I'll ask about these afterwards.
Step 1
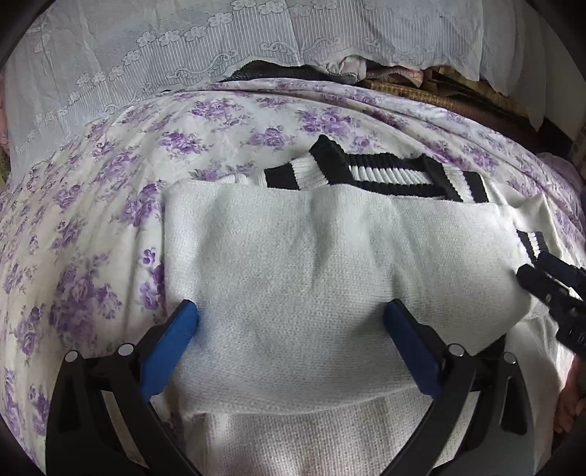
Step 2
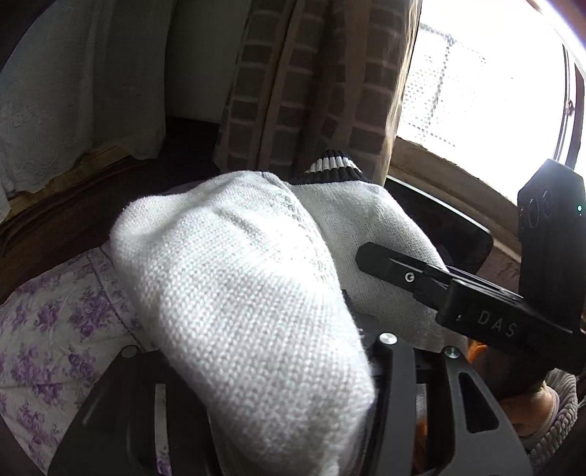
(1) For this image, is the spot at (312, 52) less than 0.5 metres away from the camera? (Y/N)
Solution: Y
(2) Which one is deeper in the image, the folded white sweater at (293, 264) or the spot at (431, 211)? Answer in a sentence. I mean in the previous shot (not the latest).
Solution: Between the spot at (431, 211) and the folded white sweater at (293, 264), the object deeper in the scene is the spot at (431, 211).
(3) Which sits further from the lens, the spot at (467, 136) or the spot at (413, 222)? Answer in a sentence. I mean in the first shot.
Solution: As for the spot at (413, 222) and the spot at (467, 136), the farther away is the spot at (467, 136).
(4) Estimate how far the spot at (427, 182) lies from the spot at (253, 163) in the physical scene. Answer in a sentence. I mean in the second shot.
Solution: distance from the spot at (253, 163) to the spot at (427, 182) is roughly 0.368 metres
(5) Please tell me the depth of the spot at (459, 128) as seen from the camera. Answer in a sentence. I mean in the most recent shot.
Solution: Along the camera's viewing axis, the spot at (459, 128) is 0.397 metres out.
